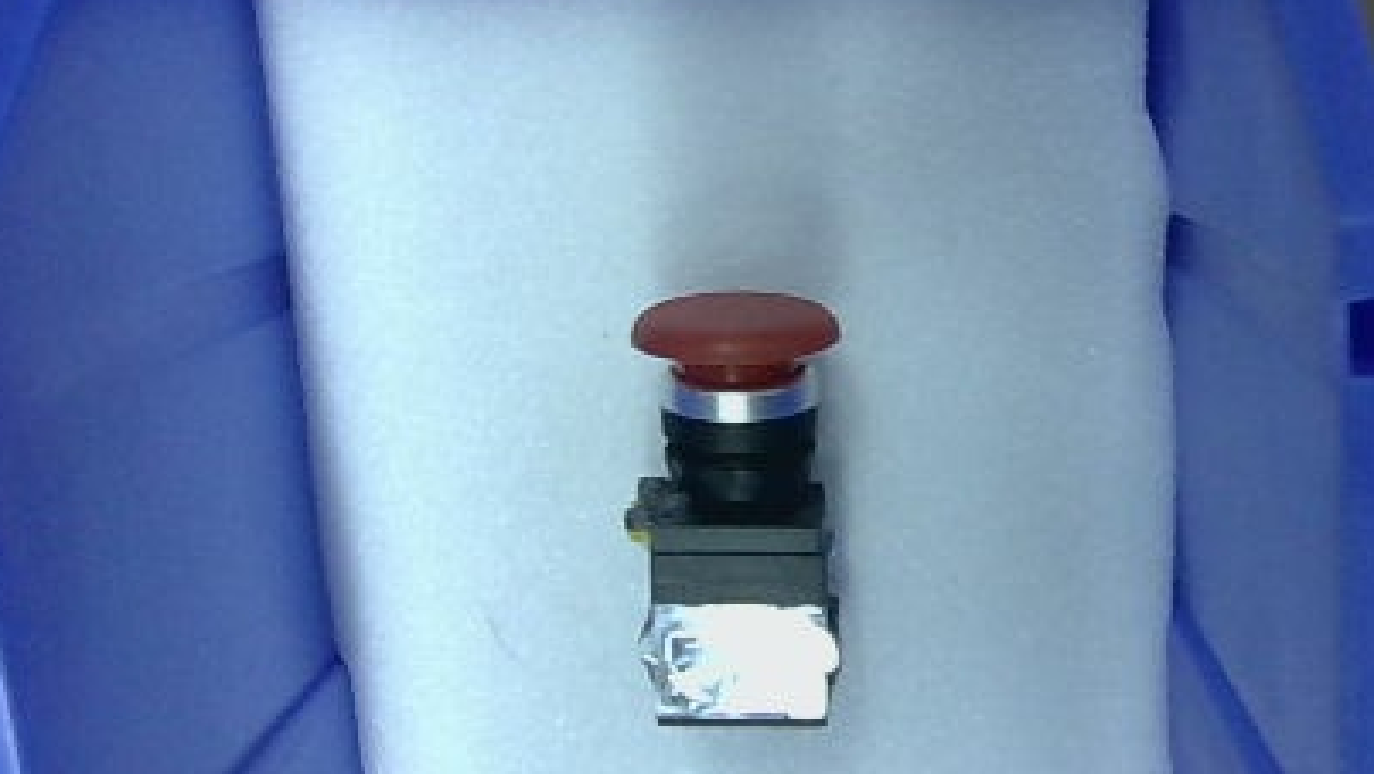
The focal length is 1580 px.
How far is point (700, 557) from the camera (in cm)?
28.6
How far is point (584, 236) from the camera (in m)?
0.307
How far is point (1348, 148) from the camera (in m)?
0.208
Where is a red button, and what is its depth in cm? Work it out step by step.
Pixel: (734, 339)
Endpoints: (632, 339), (837, 339)
Span in pixels = 837 - 632 = 205 px
Actual span ≈ 3.6 cm
Distance from the camera = focal length * actual span / span in pixels = 1580 * 3.6 / 205 = 27.7 cm
